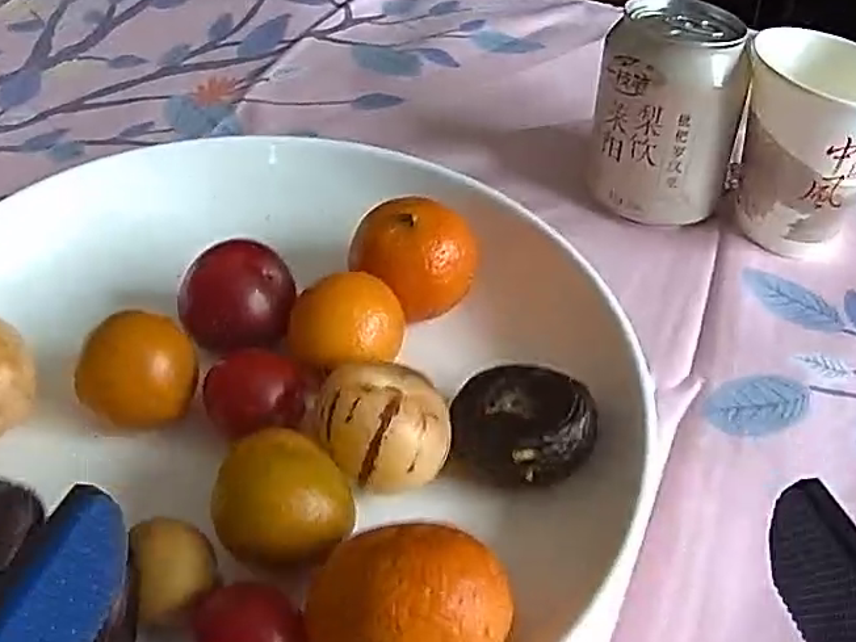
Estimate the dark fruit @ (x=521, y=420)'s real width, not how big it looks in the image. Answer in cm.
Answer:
4.1cm.
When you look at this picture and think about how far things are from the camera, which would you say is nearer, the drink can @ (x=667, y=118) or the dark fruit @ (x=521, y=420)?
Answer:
The dark fruit.
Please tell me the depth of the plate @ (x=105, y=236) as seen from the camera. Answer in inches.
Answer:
11.7in.
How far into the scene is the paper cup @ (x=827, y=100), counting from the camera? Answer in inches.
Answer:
11.0in.
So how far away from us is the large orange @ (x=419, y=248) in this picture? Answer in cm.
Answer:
26.6cm.
